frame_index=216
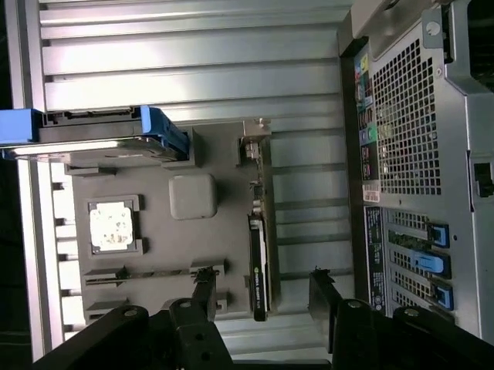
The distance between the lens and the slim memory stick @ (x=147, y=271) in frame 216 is 33.1cm.
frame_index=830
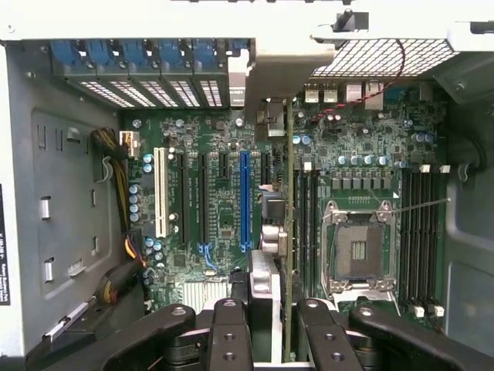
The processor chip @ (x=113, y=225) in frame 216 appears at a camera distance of 31.5cm.
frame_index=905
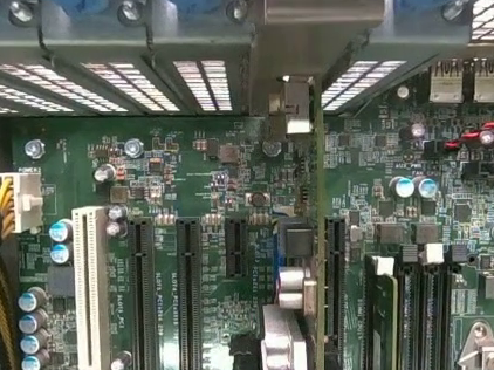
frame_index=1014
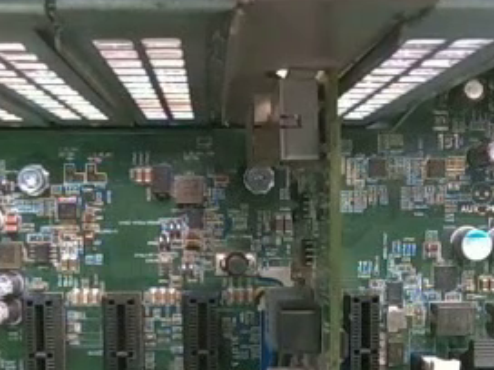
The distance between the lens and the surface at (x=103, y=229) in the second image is 26.1cm.
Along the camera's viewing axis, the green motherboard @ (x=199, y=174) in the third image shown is 19.8cm out.
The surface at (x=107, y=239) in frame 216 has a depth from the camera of 31.6cm.
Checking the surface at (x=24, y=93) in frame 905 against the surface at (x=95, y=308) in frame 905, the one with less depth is the surface at (x=24, y=93) in frame 905.
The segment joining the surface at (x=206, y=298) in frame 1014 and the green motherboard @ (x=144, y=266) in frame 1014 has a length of 1.8cm.
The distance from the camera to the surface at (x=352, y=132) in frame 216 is 32.5cm.
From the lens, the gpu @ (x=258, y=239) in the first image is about 25.9cm away.
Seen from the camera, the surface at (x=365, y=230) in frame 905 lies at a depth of 19.8cm.
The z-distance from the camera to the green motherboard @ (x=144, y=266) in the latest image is 18.5cm.
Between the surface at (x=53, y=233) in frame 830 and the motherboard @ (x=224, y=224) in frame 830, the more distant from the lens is the motherboard @ (x=224, y=224) in frame 830.
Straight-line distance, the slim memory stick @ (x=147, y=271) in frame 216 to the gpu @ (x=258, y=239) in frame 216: 14.7cm.
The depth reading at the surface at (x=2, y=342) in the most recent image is 18.2cm.
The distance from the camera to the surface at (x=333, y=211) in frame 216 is 34.1cm.
